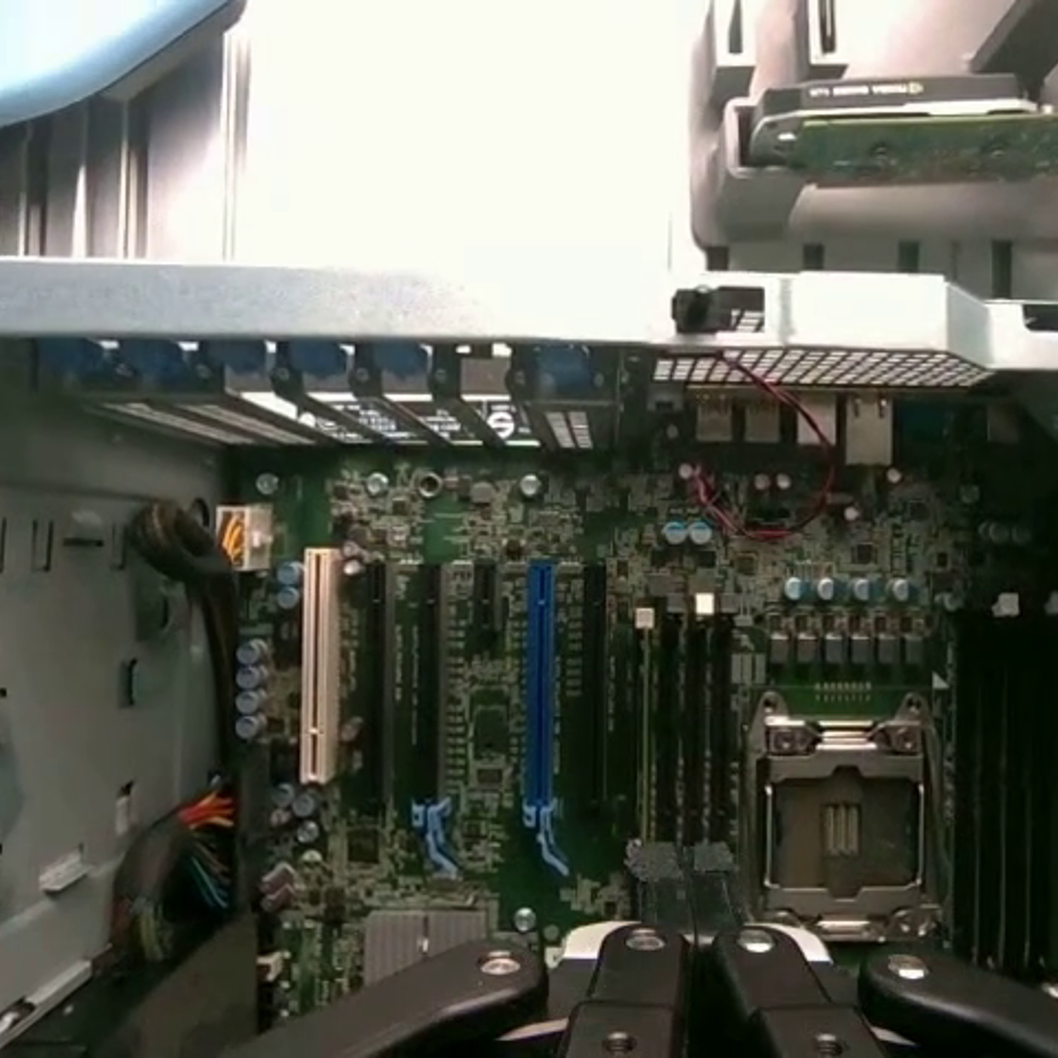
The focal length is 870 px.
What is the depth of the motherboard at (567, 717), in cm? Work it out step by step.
Actual size ≈ 27.1 cm
Edge pixels: (241, 736), (952, 696)
Size in the image = √((952 - 241)² + (736 - 696)²) = 712 px
Distance from the camera = focal length × actual size / size in the image = 870 × 27.1 / 712 = 33.1 cm
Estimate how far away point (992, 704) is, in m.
0.336
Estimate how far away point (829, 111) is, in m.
0.279
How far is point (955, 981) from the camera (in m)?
0.087
